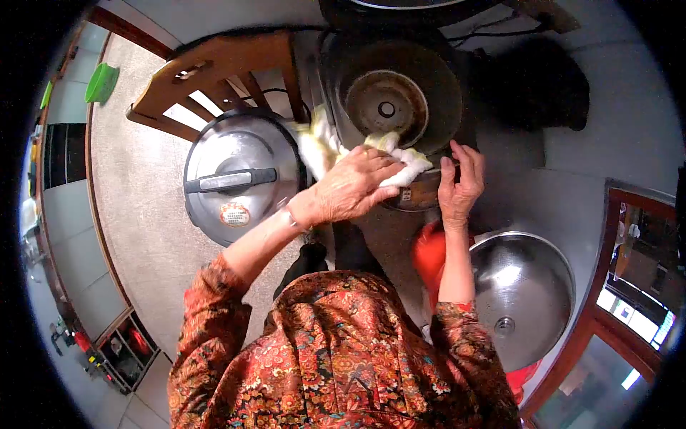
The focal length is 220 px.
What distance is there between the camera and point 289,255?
1.300m

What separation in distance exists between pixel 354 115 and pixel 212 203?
0.406m

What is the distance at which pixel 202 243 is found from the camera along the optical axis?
1.230 metres

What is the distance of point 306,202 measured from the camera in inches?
11.26

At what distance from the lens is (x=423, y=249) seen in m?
1.165

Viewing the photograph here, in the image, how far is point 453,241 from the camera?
13.69 inches

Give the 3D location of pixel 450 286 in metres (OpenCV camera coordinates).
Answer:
(0.167, 0.125, 0.357)

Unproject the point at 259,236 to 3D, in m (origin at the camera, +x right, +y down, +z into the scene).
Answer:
(-0.130, 0.025, 0.275)

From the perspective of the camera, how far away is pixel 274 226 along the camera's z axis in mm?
279

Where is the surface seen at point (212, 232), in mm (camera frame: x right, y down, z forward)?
(-393, 43, 507)

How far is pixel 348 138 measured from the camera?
1.071 feet

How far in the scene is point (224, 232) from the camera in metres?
0.504

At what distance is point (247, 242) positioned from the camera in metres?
0.271

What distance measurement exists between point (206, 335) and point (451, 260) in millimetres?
383
